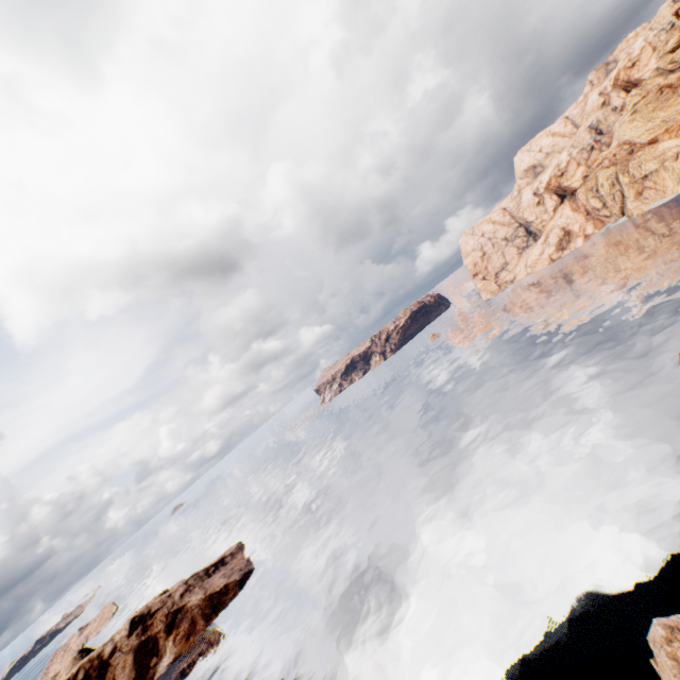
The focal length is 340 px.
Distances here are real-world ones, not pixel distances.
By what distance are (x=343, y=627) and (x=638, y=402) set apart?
4113 centimetres

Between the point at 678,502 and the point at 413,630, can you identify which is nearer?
the point at 678,502

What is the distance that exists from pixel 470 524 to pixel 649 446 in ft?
62.7

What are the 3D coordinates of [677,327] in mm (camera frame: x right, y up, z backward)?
(42664, 1545, -43000)

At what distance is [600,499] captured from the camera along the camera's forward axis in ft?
99.2

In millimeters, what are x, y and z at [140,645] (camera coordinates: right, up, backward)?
(-35321, -54159, -60281)

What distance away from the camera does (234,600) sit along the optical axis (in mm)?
63312

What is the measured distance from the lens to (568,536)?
29.4 metres

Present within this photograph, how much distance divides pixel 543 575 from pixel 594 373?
30.1 meters

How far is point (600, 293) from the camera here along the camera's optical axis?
67688 mm

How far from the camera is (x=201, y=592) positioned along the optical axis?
215 ft

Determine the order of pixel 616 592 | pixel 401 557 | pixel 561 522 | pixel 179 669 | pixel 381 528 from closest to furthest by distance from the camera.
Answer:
pixel 616 592
pixel 561 522
pixel 401 557
pixel 381 528
pixel 179 669

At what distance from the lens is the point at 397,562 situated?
41469 millimetres

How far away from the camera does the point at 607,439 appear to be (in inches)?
1399

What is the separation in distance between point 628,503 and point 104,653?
84312mm

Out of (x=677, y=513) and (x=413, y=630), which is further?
(x=413, y=630)

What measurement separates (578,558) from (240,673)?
146ft

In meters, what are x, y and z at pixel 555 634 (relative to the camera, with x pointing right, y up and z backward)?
(15.15, -20.76, -23.94)

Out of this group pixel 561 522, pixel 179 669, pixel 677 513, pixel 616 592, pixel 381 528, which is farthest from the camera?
pixel 179 669

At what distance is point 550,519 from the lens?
32.1 metres

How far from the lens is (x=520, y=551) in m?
31.4

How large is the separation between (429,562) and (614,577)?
18307 millimetres

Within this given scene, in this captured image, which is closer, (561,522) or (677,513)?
(677,513)
